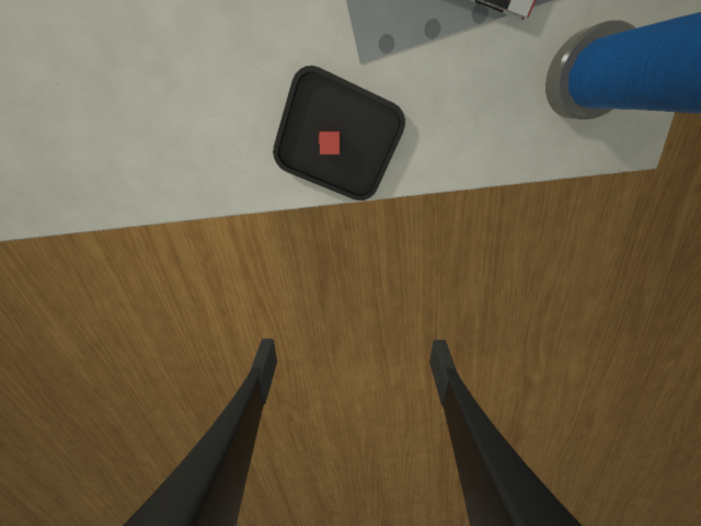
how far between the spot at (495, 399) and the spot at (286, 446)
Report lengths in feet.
3.7 ft.
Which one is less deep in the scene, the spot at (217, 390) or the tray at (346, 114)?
The tray at (346, 114).
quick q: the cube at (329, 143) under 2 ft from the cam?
Yes.
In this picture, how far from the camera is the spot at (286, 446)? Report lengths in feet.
5.5 ft.
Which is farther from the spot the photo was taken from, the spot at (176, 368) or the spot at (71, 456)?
The spot at (71, 456).
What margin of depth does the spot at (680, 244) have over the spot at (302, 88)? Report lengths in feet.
2.6 ft.
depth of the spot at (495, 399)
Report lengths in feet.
4.9 ft.
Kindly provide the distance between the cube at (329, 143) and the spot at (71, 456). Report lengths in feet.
7.8 ft.
